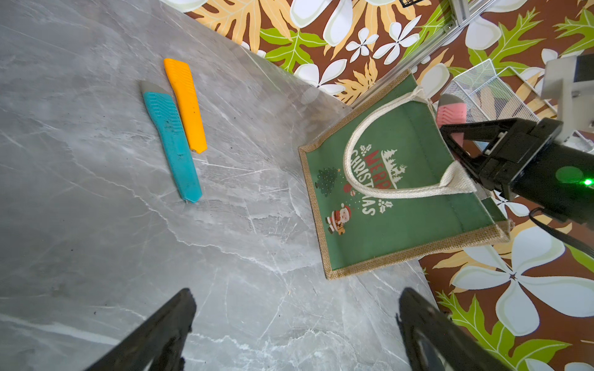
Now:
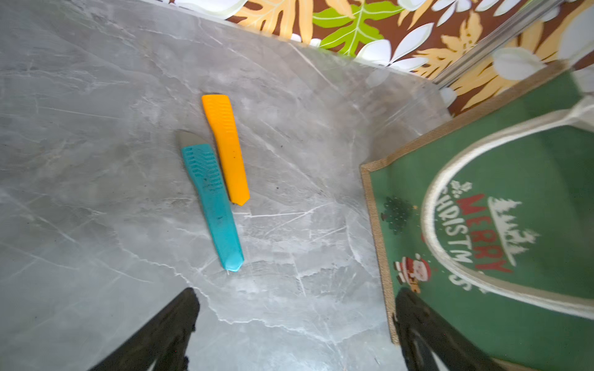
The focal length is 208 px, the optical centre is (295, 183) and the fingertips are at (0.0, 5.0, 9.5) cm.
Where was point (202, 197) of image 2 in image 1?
[163, 136]
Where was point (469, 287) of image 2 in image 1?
[374, 212]
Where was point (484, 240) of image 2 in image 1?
[380, 179]
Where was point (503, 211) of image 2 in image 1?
[389, 158]
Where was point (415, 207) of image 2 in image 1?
[339, 170]
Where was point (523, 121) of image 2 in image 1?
[393, 99]
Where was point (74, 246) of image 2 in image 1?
[20, 151]
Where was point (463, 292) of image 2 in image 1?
[371, 217]
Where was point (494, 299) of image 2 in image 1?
[388, 213]
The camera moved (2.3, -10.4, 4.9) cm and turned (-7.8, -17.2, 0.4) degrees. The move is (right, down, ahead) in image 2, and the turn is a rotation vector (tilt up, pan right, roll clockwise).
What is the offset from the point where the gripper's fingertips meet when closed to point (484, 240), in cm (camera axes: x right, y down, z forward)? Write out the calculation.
Match in image 1: (380, 179)
Lens distortion: small
With the camera's turn undone = (380, 179) rotated by (7.8, 17.2, -0.4) degrees = (468, 146)
Disparity in y = 146 - 240 = -94 px
Pixels from centre = 146 - 183 = -37 px
Depth = (focal length * move down - pixels from centre * move ahead) / disparity = (208 * (-10.4) - (-37) * 4.9) / (-94) = (-2163.2 - (-181.3)) / (-94) = -1981.9 / (-94) = 21.1 cm
Right of the camera ~ 19.2 cm
Down from the camera ~ 5.4 cm
From the fingertips = (right, down, depth) - fingertips = (19.2, 5.4, 21.1) - (0.0, 5.0, 9.5) = (19.2, 0.4, 11.6) cm
Would closing now pinch that exact spot? no
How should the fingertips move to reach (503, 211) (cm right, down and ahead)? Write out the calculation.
Match in image 1: (389, 158)
Lens distortion: small
With the camera's turn undone = (389, 158) rotated by (7.8, 17.2, -0.4) degrees = (484, 118)
Disparity in y = 118 - 211 = -93 px
Pixels from centre = 118 - 183 = -65 px
Depth = (focal length * move down - pixels from centre * move ahead) / disparity = (208 * (-10.4) - (-65) * 4.9) / (-93) = (-2163.2 - (-318.5)) / (-93) = -1844.7 / (-93) = 19.8 cm
Right of the camera ~ 19.9 cm
Down from the camera ~ 2.5 cm
From the fingertips = (right, down, depth) - fingertips = (19.9, 2.5, 19.8) - (0.0, 5.0, 9.5) = (19.9, -2.5, 10.3) cm
Would closing now pinch that exact spot? no
